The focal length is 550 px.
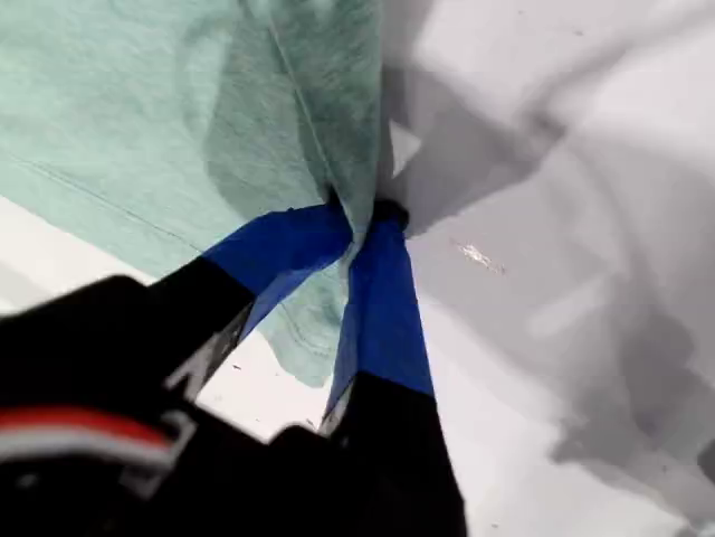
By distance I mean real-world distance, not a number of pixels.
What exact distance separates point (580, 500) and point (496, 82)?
0.161 m

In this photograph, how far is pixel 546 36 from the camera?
0.382 feet

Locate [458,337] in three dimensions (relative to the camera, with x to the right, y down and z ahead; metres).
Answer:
(0.035, 0.023, 0.184)

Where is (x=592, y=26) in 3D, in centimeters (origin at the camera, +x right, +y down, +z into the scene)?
(4.8, -4.9, 11.2)

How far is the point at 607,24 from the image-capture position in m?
0.111

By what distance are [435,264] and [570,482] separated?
0.103 m

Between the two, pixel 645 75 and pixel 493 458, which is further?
pixel 493 458

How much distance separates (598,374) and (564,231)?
0.174 feet

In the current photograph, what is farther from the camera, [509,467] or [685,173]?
[509,467]

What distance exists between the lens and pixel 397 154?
0.151 meters

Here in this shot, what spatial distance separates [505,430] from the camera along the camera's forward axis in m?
0.201

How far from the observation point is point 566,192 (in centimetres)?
14.0

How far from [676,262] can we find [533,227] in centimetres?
3.6

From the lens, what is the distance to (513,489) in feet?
0.716

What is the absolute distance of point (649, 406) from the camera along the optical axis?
170mm

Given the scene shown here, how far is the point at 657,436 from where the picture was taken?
0.575 ft
